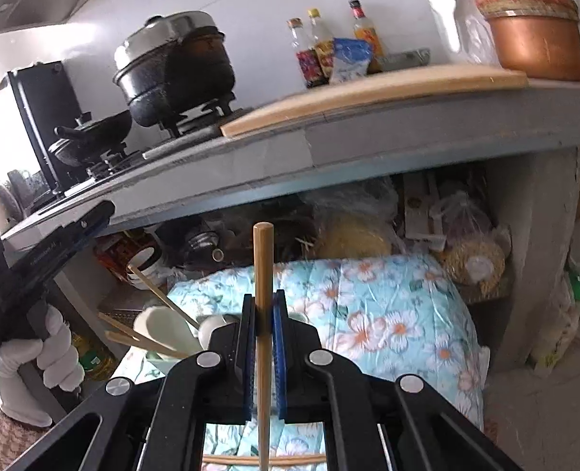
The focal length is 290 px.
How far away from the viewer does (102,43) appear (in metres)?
0.837

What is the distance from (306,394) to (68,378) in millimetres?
236

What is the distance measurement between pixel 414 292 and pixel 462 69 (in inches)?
14.52

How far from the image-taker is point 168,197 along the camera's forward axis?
47.1 cm

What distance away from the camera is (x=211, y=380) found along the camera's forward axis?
7.4 cm

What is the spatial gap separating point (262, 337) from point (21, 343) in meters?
0.211

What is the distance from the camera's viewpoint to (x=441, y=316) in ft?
1.209

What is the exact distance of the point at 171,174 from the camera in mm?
446

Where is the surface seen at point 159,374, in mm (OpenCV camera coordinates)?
(-208, 231, 409)

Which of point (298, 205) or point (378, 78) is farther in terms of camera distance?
point (298, 205)

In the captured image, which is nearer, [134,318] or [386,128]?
[386,128]

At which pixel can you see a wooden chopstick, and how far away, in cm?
(262, 277), 10.9 cm

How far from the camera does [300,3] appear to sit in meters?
0.693

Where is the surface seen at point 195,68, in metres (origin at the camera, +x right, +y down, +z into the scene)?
(-0.188, -0.347, 0.513)

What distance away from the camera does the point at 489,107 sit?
0.970ft

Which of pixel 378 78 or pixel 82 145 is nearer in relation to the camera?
pixel 378 78

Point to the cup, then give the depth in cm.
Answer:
[164,325], 31.5 cm

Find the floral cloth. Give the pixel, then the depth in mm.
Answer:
(385, 298), 419 mm

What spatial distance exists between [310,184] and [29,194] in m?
1.418

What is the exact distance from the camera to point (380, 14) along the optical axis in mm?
666
